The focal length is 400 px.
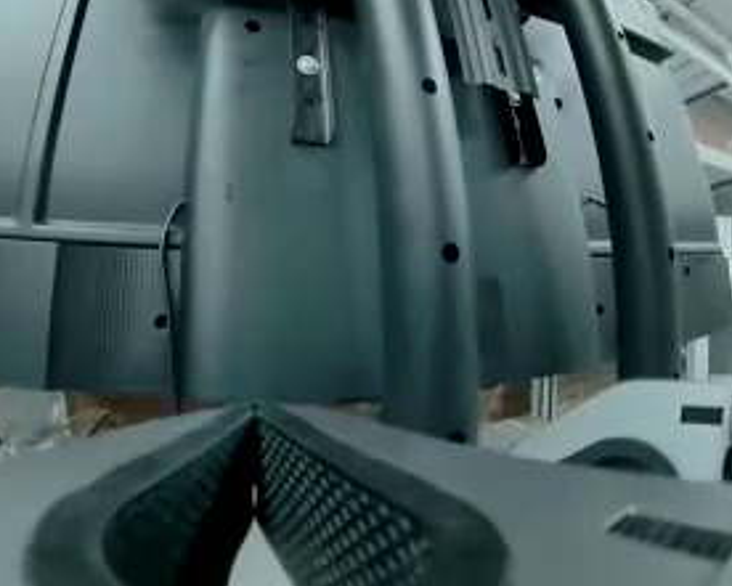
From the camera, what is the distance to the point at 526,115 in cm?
35.1

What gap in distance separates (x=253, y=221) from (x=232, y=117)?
80 millimetres

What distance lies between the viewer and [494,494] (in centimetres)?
7.7

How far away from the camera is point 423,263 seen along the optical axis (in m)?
0.203

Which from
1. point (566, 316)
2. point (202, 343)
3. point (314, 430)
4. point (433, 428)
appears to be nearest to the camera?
point (314, 430)

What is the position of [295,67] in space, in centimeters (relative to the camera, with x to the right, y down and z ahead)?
(-4.7, -17.1, 27.1)

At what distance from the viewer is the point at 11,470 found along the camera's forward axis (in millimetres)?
62

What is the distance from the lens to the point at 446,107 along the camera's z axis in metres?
0.209

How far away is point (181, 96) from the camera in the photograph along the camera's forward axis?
0.869ft

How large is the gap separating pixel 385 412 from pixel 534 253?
202 millimetres

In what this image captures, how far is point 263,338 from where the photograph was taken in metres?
0.249

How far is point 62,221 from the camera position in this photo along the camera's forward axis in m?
0.227

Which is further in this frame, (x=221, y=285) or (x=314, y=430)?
(x=221, y=285)

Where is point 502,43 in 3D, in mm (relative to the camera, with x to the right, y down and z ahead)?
(122, -194, 293)

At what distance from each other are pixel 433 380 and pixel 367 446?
4.43 inches

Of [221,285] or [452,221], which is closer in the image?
[452,221]

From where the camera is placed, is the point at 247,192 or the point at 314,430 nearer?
the point at 314,430

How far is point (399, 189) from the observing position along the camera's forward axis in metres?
0.208

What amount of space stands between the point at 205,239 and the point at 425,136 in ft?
0.492

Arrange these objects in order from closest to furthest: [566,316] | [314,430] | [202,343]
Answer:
[314,430], [202,343], [566,316]

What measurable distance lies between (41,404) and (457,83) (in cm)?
73.4

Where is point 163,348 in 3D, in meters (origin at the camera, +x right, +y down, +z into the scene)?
(-0.130, 0.041, 0.244)

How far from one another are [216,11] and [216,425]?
1.046 ft
